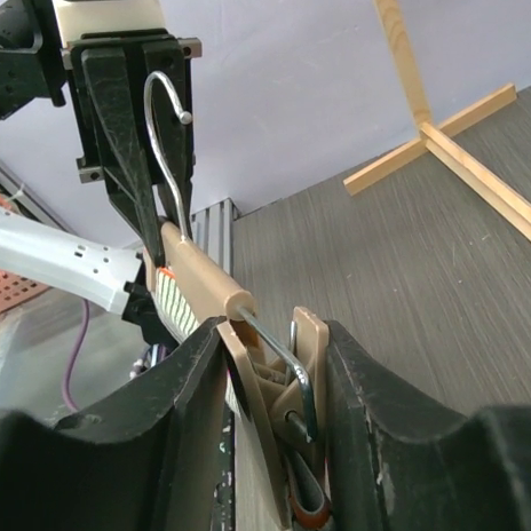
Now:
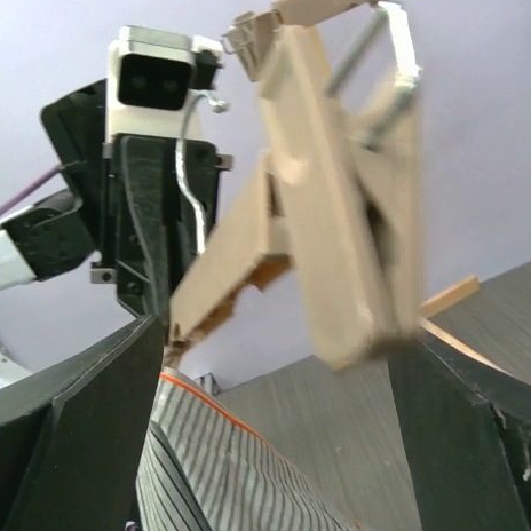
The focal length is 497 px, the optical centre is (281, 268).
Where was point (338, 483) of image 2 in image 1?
[346, 308]
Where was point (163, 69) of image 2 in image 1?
moved
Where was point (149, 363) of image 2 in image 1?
on the gripper
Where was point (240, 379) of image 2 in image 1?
[259, 203]
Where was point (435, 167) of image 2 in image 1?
out of view
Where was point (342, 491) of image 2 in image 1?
[350, 316]
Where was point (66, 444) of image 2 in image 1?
on the gripper
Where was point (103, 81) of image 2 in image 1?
out of view
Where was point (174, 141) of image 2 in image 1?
moved
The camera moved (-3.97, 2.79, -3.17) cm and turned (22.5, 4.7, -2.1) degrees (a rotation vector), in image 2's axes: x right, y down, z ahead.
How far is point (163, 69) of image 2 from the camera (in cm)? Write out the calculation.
Match in image 1: it moved, so can't triangulate
Depth ≈ 28.4 cm
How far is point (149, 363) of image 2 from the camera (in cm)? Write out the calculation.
Match in image 1: it moves with the camera, so can't triangulate
Depth ≈ 13.5 cm
